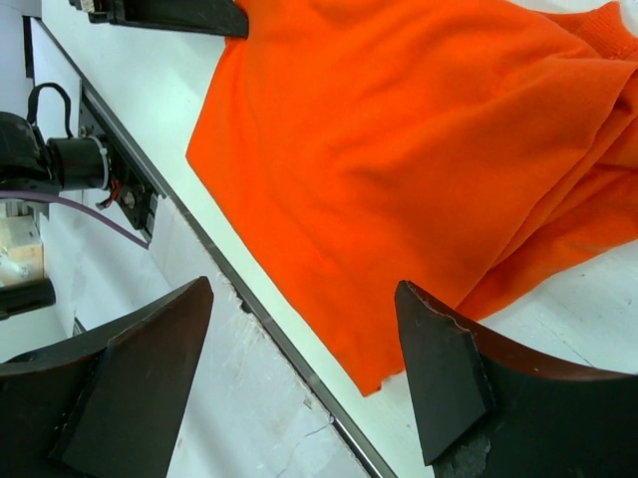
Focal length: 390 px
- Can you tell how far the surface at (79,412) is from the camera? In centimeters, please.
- I'd estimate 6.7 centimetres.
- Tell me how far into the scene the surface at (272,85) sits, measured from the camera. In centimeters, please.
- Looks like 24.5 centimetres.
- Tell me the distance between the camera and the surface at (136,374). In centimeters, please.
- 8.8 centimetres.
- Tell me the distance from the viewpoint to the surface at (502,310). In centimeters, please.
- Around 19.3 centimetres.
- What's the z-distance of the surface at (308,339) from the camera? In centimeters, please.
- 30.0 centimetres from the camera.
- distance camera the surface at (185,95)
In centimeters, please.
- It's 35.0 centimetres away.
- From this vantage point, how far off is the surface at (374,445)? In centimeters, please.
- The camera is 27.4 centimetres from the surface at (374,445).
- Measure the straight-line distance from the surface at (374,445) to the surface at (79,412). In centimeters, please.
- The distance is about 24.8 centimetres.
